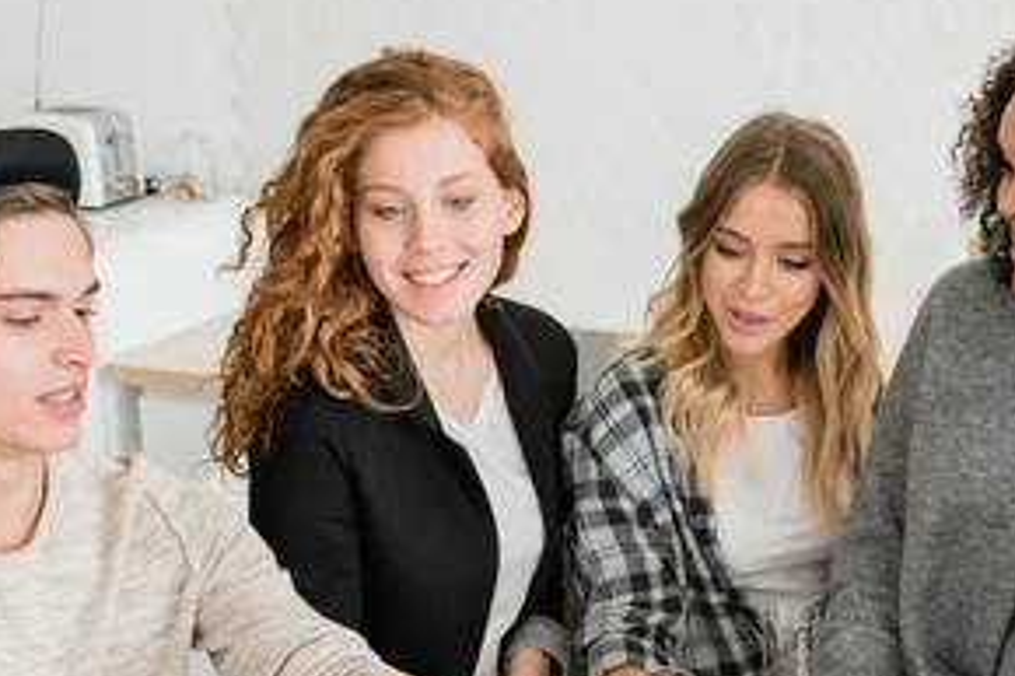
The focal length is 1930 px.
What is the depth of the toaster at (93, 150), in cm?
397.7
